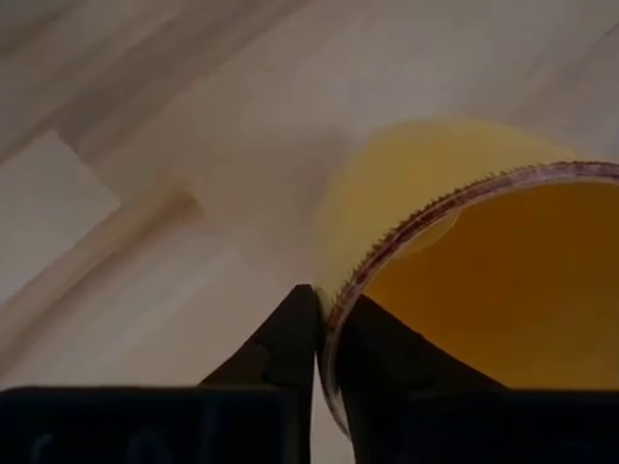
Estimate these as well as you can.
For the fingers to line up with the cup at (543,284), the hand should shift 0.07 m to the right.
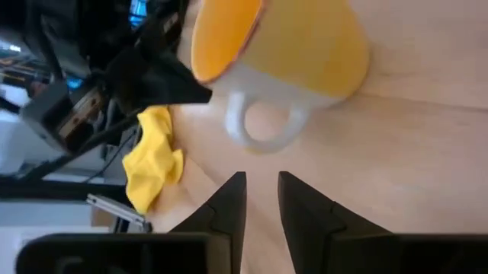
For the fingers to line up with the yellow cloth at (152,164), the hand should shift 0.16 m to the left.
